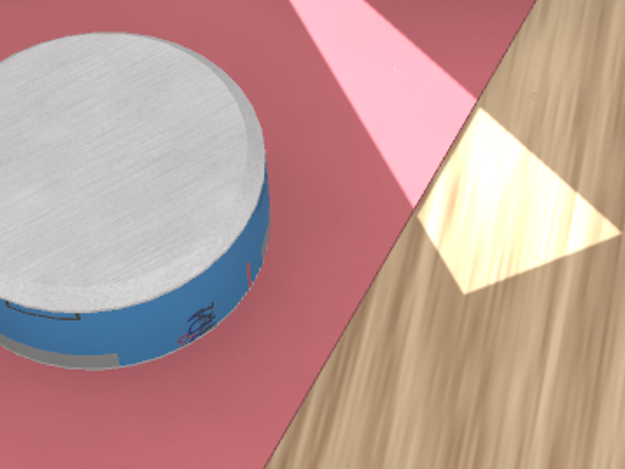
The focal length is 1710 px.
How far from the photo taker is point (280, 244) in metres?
0.437

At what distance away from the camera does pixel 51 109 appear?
1.377 ft

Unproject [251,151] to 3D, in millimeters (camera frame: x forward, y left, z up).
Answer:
(411, 15, 20)

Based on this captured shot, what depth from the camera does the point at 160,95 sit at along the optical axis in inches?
16.58

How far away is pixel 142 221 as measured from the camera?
400mm

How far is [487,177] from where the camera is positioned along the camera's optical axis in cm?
45.0

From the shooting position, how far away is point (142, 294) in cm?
39.2

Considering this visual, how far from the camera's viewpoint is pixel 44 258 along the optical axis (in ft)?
1.294

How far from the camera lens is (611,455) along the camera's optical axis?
15.89 inches
